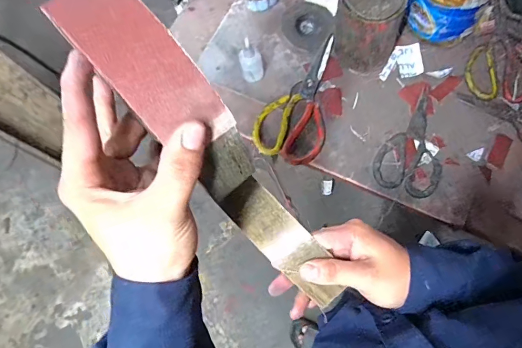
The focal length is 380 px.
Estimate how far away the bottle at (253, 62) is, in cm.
57.2
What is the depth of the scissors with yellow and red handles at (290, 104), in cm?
60.3
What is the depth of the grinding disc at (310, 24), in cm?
63.5
